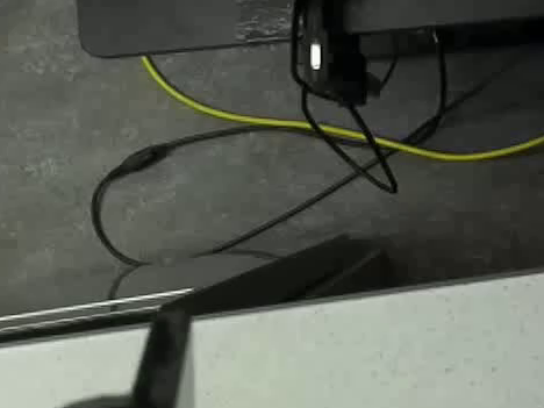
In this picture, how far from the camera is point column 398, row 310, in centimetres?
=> approximately 52.0 centimetres
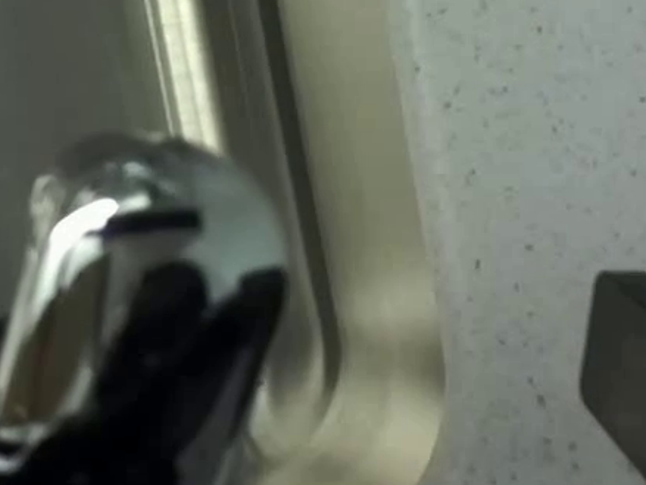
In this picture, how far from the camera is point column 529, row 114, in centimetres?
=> approximately 28.8 centimetres
